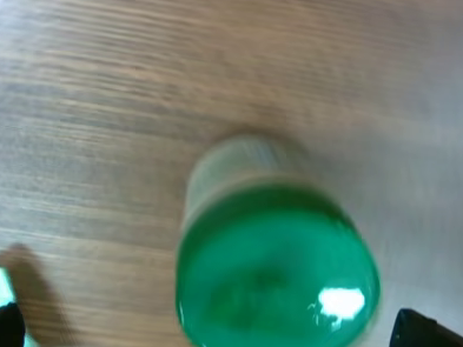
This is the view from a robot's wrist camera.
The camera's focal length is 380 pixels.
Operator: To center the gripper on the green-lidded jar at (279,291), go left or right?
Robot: To bring the tool in line with the green-lidded jar, nudge it right.
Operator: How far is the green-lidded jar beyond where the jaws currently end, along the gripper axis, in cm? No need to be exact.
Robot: Projected onto the approach axis, the distance from the fingertips to the green-lidded jar comes to 2 cm.
